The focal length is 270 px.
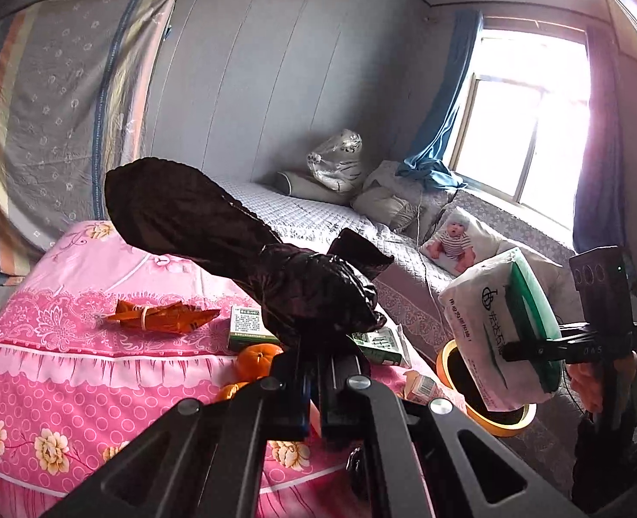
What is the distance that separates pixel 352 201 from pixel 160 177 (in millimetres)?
2094

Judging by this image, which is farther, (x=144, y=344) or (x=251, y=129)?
(x=251, y=129)

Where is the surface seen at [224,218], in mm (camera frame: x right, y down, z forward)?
(-40, -17, 108)

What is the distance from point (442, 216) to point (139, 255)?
1707 mm

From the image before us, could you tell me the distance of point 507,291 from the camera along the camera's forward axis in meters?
0.19

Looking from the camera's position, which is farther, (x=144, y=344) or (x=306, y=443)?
(x=144, y=344)

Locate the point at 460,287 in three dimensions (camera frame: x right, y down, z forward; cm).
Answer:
(12.7, 2.5, 21.1)

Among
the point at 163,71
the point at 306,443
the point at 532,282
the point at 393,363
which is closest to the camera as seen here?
the point at 532,282

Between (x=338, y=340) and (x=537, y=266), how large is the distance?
1.44 m

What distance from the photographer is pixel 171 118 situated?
1433 mm

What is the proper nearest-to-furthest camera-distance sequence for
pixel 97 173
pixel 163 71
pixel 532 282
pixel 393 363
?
pixel 532 282 < pixel 393 363 < pixel 97 173 < pixel 163 71

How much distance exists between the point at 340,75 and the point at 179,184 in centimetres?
234.0

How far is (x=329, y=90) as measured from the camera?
6.220 feet

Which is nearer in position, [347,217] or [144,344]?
[144,344]

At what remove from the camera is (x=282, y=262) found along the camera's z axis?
0.10m

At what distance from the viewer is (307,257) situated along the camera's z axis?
103 millimetres

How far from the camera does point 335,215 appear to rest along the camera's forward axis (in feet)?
5.65

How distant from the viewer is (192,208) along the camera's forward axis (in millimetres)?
104

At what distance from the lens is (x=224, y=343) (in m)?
0.33

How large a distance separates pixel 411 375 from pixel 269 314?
0.973 feet

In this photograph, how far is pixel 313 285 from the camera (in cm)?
9.9

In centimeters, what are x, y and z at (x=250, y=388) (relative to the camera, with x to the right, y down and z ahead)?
(-2.1, 4.1, 7.5)

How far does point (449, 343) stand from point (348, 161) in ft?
5.92
